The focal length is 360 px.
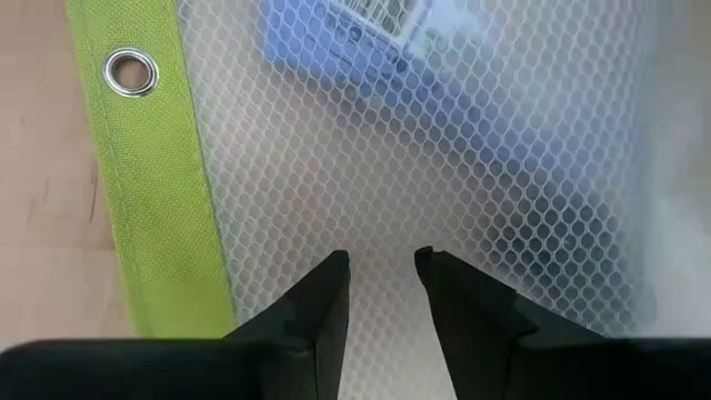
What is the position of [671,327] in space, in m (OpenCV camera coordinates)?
(0.113, 0.044, 0.128)

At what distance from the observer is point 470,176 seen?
4.55 inches

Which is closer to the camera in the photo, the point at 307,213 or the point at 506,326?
the point at 506,326

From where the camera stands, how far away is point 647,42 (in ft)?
0.38

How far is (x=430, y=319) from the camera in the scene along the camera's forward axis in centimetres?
11.9

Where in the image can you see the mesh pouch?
[444,145]

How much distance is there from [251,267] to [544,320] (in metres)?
0.08

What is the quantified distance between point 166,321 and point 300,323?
0.06 metres

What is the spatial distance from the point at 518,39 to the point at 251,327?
4.43 inches

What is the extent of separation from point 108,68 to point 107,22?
1.2cm

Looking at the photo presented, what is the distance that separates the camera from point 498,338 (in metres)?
0.06

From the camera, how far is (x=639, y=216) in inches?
4.83

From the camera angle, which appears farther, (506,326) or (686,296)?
(686,296)

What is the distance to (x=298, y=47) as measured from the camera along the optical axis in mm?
108

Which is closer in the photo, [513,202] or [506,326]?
[506,326]

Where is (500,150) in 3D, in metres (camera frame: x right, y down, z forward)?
(0.046, -0.017, 0.115)

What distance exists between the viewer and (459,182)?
4.55 inches

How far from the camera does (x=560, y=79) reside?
0.12m
